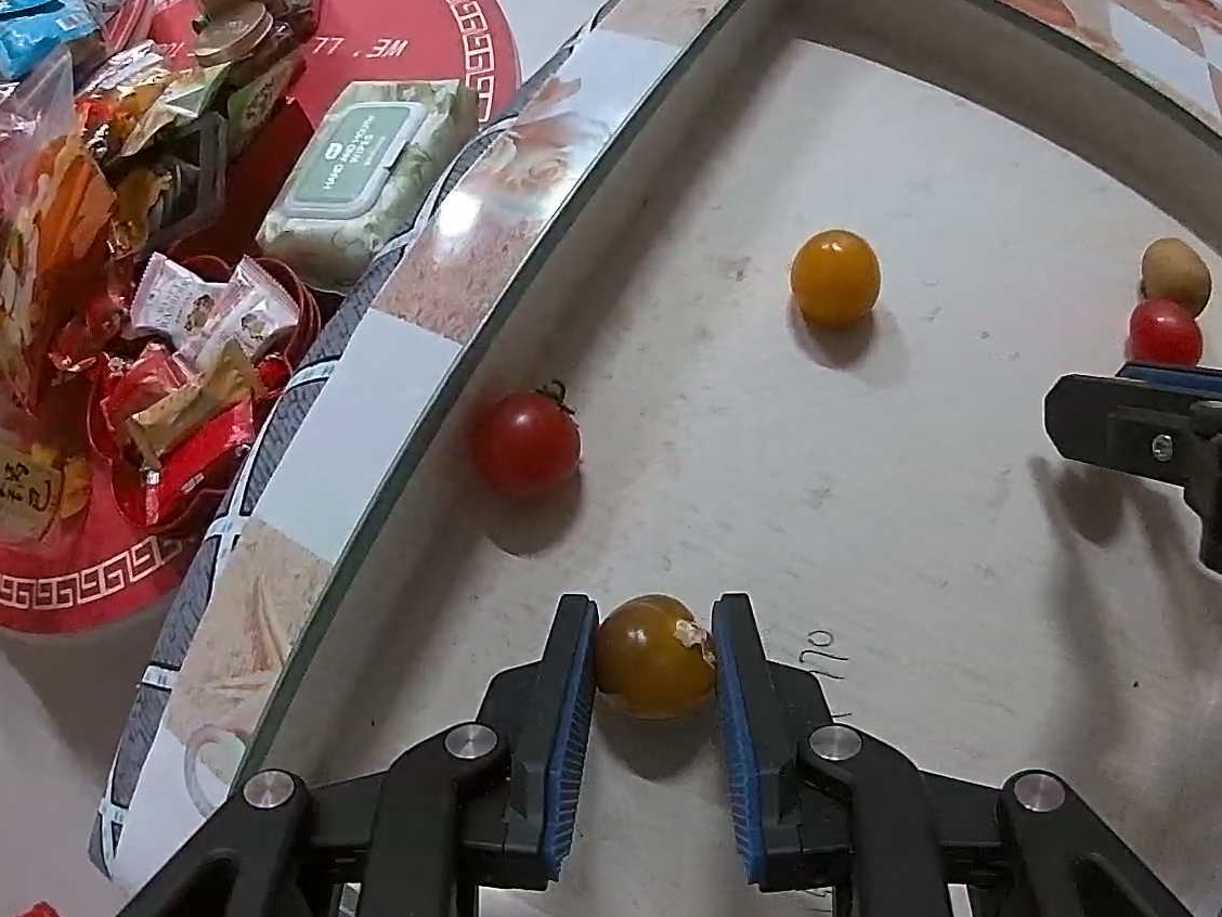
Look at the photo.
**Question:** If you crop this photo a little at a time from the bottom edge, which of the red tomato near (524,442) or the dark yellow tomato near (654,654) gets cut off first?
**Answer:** the dark yellow tomato

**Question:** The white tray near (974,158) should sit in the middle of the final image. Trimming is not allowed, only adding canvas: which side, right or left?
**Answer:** right

